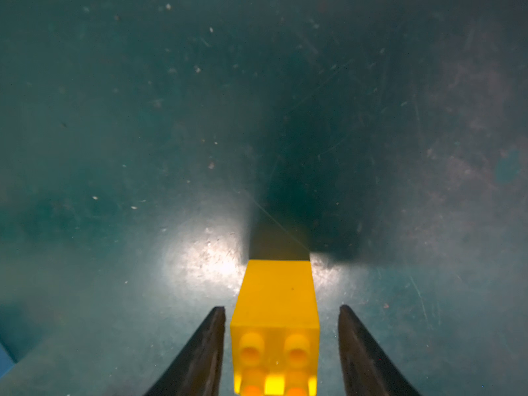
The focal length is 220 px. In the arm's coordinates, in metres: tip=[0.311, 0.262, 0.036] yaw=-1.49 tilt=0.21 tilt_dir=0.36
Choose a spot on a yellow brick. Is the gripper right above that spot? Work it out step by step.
Yellow brick: pixel (277, 291)
Going straight down, the gripper lands at: (274, 321)
Offset right in the image ≈ 0.002 m
Offset up in the image ≈ 0.015 m
Image right, in the arm's axes = (cos(yaw), sin(yaw)) = (cos(-1.49), sin(-1.49)) = (0.081, -0.997)
Image up, in the arm's axes = (-sin(yaw), cos(yaw)) = (0.997, 0.081)
Move = offset right × image right + offset up × image up = 0.002 × (0.081, -0.997) + 0.015 × (0.997, 0.081) = (0.015, -0.001) m
Target = tip + move = (0.311, 0.262) + (0.015, -0.001) = (0.326, 0.261) m
Length of the move = √(0.015² + (-0.001)²) = 0.015 m
Lined up (within 0.02 m)? 0.015 < 0.02, so yes
